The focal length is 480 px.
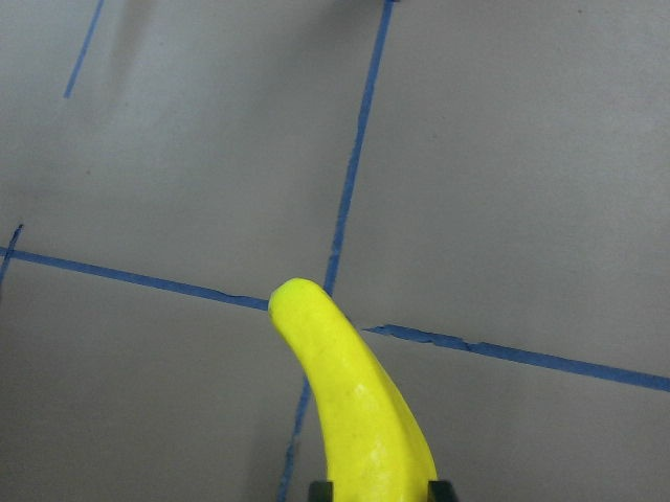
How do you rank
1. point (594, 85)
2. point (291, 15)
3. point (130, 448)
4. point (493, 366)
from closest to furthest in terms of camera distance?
1. point (493, 366)
2. point (594, 85)
3. point (130, 448)
4. point (291, 15)

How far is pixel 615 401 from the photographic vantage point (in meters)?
0.359

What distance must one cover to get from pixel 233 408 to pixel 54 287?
0.262 m

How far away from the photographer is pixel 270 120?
0.516 metres

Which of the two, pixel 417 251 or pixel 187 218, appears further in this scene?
pixel 187 218

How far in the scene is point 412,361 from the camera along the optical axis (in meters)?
0.408

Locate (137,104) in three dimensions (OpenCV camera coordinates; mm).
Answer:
(-237, -174, 577)

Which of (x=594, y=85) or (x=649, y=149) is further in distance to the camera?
(x=594, y=85)

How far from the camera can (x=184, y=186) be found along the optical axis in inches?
20.66

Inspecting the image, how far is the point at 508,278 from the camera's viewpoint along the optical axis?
1.326 ft

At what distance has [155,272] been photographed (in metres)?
0.506

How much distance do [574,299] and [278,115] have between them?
336mm

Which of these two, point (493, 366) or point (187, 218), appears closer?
point (493, 366)

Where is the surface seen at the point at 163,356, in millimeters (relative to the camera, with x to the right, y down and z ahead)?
(-170, 105, 477)

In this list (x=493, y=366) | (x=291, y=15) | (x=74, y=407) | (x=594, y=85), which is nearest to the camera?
(x=493, y=366)

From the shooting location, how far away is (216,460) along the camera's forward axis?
433 millimetres

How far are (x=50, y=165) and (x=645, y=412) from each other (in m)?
0.661

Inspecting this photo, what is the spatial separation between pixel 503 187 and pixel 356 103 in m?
0.171

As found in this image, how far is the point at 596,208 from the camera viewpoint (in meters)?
0.399

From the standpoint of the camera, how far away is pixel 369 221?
0.453 metres

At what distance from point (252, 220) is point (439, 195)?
186 millimetres

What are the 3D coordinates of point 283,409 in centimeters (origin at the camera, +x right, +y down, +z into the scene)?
(-4.7, 14.2, 42.9)

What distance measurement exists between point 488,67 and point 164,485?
1.615 ft
